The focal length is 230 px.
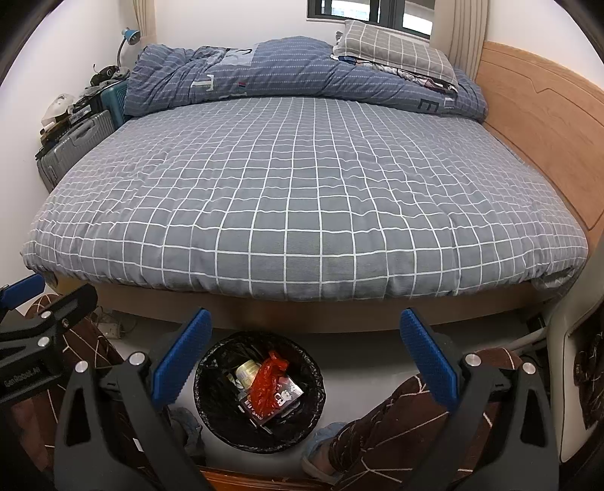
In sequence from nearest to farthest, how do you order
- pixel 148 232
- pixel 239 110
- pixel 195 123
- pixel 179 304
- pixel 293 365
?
pixel 148 232 → pixel 179 304 → pixel 293 365 → pixel 195 123 → pixel 239 110

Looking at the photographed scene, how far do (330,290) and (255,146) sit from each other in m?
0.397

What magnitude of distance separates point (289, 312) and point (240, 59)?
1087mm

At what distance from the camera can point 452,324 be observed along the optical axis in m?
0.752

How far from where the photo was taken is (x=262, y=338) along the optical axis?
0.487 meters

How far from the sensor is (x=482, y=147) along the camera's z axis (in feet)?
2.267

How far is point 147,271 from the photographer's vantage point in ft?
1.010

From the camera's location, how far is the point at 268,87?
866mm

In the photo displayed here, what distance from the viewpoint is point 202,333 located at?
0.322ft

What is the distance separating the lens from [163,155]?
1.663 feet

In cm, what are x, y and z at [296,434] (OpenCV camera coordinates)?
(-2.3, 37.0, 34.7)

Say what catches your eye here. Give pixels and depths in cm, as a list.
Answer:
- printed packet [287,393]: 50.9 cm
- black liner [211,412]: 38.5 cm
- grey checked cover [302,189]: 40.1 cm
- red crumpled bag [268,382]: 47.6 cm
- small tin [247,368]: 52.2 cm

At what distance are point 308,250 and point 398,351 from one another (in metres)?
0.606

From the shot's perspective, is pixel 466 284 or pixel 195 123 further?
pixel 195 123

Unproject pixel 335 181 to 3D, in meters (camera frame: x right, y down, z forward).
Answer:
(0.052, -0.123, 0.425)

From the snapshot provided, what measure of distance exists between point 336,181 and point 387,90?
0.790 metres

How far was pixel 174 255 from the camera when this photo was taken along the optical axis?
1.015 feet

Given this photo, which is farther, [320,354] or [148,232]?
[320,354]
